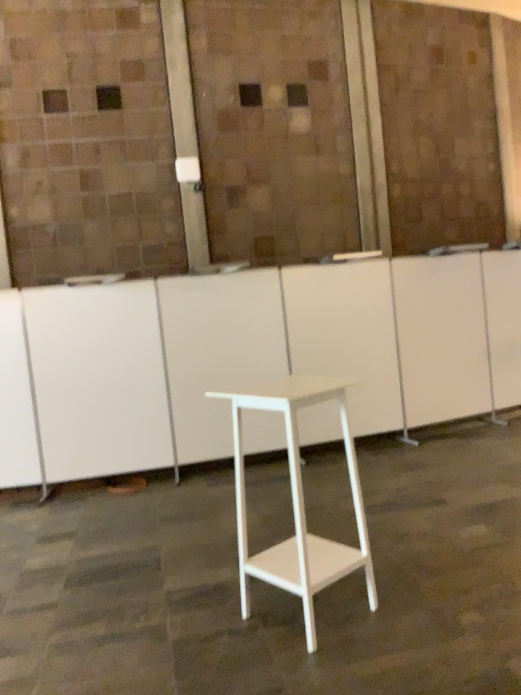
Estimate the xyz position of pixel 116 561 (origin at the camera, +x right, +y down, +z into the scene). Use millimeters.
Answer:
(-944, 1469, 3861)

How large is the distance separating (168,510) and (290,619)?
2.03 meters

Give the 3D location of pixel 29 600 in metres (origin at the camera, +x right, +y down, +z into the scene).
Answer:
(-1.35, 1.53, 3.44)

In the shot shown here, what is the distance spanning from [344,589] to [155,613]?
1036mm

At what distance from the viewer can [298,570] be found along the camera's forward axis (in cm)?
286

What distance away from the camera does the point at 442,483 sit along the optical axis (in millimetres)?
4746

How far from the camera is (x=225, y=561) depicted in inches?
146

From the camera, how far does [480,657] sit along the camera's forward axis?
250 cm

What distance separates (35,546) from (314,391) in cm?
270

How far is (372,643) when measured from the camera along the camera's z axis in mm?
2684

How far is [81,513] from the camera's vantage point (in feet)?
16.2

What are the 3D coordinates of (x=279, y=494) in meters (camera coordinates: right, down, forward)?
(0.17, 1.29, 4.87)

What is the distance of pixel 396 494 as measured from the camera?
4586mm

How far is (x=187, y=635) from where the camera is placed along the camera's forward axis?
289cm

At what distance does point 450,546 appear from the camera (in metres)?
3.61
